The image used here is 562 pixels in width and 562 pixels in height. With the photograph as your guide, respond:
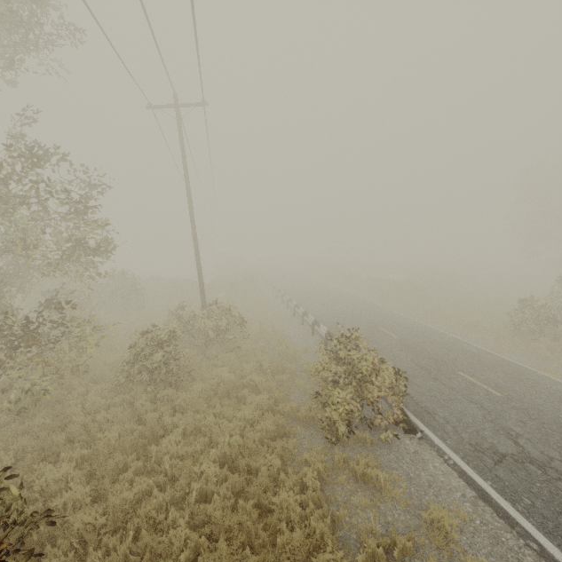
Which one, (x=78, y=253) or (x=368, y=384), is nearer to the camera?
(x=368, y=384)

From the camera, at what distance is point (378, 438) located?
7.86 meters

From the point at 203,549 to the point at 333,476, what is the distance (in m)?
3.03

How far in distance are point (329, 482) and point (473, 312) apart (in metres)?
20.1

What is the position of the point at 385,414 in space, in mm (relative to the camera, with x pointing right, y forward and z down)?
(3304, 8921, 4212)

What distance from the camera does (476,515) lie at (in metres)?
5.59

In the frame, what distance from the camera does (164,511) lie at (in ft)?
18.7

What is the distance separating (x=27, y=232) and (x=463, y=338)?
19.8 meters

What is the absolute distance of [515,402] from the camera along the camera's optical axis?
919 centimetres

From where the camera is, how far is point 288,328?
17.5m

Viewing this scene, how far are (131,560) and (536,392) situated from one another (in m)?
12.6

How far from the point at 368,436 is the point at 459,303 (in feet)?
68.1

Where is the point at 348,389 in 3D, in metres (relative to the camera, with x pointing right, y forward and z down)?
(1.73, 7.28, 2.79)

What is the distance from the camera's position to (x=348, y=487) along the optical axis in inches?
246

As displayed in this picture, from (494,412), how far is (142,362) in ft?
37.2

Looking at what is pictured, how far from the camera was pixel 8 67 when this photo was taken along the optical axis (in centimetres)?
832

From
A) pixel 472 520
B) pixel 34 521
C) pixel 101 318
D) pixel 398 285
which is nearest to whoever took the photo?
pixel 34 521

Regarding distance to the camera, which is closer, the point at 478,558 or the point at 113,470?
the point at 478,558

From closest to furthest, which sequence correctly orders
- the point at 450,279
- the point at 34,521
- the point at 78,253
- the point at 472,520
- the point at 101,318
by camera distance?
the point at 34,521 < the point at 472,520 < the point at 78,253 < the point at 101,318 < the point at 450,279

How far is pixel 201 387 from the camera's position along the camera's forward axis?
387 inches

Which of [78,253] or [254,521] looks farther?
[78,253]
